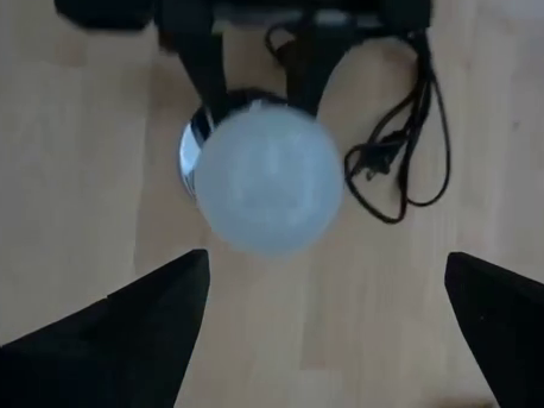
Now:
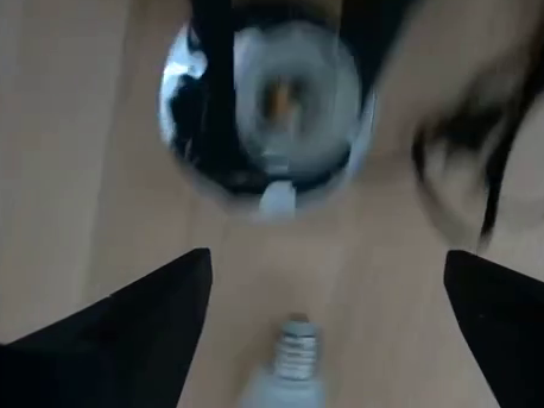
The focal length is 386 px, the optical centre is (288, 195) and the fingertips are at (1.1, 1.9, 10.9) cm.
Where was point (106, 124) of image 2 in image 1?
[138, 191]
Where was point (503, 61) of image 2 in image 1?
[392, 110]
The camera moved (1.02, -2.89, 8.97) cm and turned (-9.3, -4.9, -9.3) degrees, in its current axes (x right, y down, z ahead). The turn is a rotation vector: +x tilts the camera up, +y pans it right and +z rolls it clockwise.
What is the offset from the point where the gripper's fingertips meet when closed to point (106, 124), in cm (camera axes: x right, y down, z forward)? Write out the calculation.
Match in image 1: (138, 191)
Lens distortion: small
Without the rotation = (138, 191) rotated by (9.3, 4.9, 9.3) degrees = (180, 107)
Disparity in x = 180 - 106 = 74 px
Pixels from centre = 180 - 288 = -108 px
Depth = (focal length * move right - pixels from centre * move ahead) / disparity = (386 * 1.02 - (-108) * 8.97) / 74 = (393.72 - (-968.76)) / 74 = 1362.48 / 74 = 18.4 cm
Right of the camera = (x - centre x) * depth / focal length = (106 - 288) * 18.4 / 386 = -8.7 cm
Down from the camera = (y - centre y) * depth / focal length = (124 - 195) * 18.4 / 386 = -3.4 cm
From the fingertips = (right, down, depth) - fingertips = (-8.7, -3.4, 18.4) - (1.1, 1.9, 10.9) = (-9.8, -5.3, 7.5) cm
Between the fingers? no
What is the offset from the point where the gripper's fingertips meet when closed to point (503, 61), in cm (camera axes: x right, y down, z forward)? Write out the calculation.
Match in image 1: (392, 110)
Lens distortion: small
Without the rotation = (392, 110) rotated by (9.3, 4.9, 9.3) degrees = (453, 60)
Disparity in x = 453 - 503 = -50 px
Pixels from centre = 453 - 288 = 165 px
Depth = (focal length * move right - pixels from centre * move ahead) / disparity = (386 * 1.02 - 165 * 8.97) / (-50) = (393.72 - 1480.05) / (-50) = -1086.33 / (-50) = 21.7 cm
Right of the camera ≈ 12.2 cm
Down from the camera ≈ -7.7 cm
From the fingertips = (right, down, depth) - fingertips = (12.2, -7.7, 21.7) - (1.1, 1.9, 10.9) = (11.1, -9.6, 10.8) cm
Between the fingers? no
